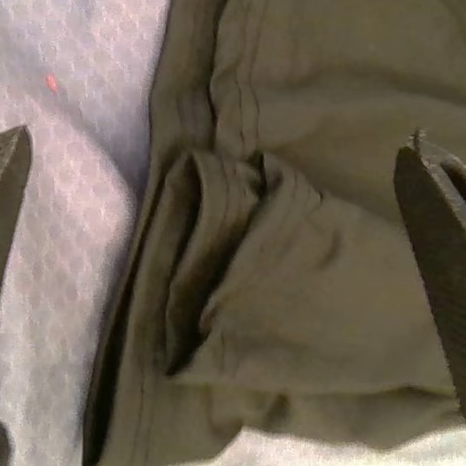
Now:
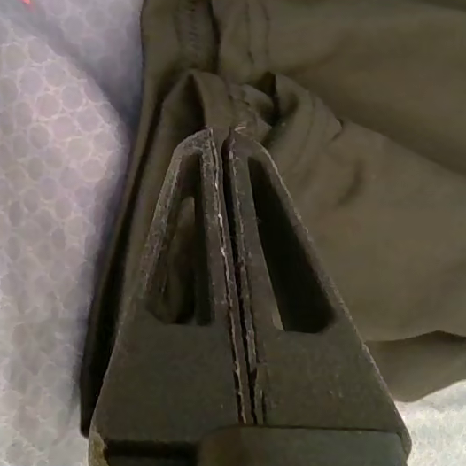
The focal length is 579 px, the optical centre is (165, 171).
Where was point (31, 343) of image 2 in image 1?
[45, 383]
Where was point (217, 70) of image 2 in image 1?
[213, 148]
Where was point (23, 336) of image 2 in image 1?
[39, 377]
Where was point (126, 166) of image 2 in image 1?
[132, 230]
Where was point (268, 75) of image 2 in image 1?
[257, 154]
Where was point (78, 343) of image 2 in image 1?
[84, 385]
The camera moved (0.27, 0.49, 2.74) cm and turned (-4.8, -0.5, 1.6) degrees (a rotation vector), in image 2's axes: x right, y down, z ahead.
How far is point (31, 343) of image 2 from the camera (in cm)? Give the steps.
Match in image 1: (45, 383)
Lens distortion: small
With the camera's turn undone = (45, 383) rotated by (4.8, 0.5, -1.6) degrees = (59, 332)
Disparity in x = 59 - 31 = 28 px
Pixels from centre = 59 - 165 = -106 px
Depth = (focal length * move right - pixels from centre * move ahead) / disparity = (579 * 0.27 - (-106) * 2.74) / 28 = (156.33 - (-290.44)) / 28 = 446.77 / 28 = 16.0 cm
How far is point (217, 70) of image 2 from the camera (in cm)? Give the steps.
Match in image 1: (213, 148)
Lens distortion: small
With the camera's turn undone = (213, 148) rotated by (4.8, 0.5, -1.6) degrees = (217, 98)
Disparity in y = 98 - 70 = 28 px
Pixels from centre = 98 - 171 = -73 px
Depth = (focal length * move down - pixels from centre * move ahead) / disparity = (579 * 0.49 - (-73) * 2.74) / 28 = (283.71 - (-200.02)) / 28 = 483.73 / 28 = 17.3 cm
